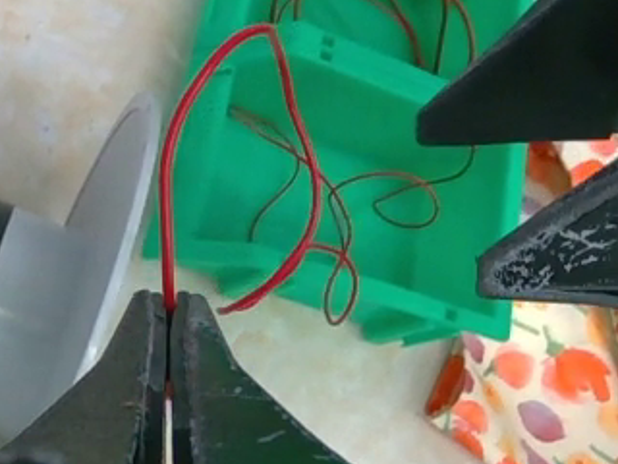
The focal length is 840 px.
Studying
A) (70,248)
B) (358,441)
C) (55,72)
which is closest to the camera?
(70,248)

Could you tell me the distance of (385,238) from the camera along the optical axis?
50.7 cm

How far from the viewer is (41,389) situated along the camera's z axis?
0.872 feet

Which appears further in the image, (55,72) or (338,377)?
(338,377)

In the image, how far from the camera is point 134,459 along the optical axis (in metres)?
0.075

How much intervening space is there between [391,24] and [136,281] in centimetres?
24.6

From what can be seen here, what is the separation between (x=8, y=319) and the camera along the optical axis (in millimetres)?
263

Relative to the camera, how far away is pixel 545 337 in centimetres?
53.4

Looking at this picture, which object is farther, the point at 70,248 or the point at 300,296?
the point at 300,296

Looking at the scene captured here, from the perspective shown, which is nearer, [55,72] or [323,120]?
[55,72]

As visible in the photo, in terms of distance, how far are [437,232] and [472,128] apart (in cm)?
21.0

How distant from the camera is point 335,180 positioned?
1.654 ft

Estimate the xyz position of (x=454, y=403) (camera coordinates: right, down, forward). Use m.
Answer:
(0.077, 0.093, 0.479)

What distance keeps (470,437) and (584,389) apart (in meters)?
0.089

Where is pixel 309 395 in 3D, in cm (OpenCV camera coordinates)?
(-0.1, 8.9, 46.5)

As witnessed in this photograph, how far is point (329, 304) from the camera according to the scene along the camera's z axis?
1.483ft

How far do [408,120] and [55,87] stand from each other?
193mm

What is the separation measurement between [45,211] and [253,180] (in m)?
0.122

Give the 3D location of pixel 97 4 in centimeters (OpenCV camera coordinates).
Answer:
(-12.2, -13.1, 46.5)

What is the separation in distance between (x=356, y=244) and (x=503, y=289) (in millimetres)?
287

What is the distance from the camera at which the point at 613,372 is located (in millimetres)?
538

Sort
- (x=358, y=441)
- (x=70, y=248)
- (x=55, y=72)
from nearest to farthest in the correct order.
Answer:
(x=70, y=248), (x=55, y=72), (x=358, y=441)

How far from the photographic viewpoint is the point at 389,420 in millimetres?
484
